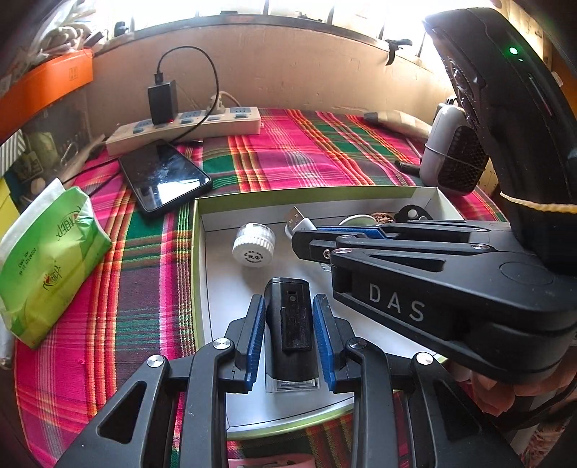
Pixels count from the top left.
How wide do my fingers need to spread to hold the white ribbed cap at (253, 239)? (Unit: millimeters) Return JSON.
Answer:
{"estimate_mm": 26}
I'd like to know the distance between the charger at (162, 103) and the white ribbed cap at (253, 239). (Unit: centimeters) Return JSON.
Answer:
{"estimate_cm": 28.0}
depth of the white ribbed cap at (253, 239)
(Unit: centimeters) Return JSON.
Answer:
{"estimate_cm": 13.5}
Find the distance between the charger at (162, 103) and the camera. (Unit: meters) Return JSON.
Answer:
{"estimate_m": 0.237}
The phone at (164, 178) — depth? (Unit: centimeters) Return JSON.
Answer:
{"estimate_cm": 19.8}
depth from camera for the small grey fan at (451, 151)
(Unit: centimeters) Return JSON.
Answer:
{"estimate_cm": 21.2}
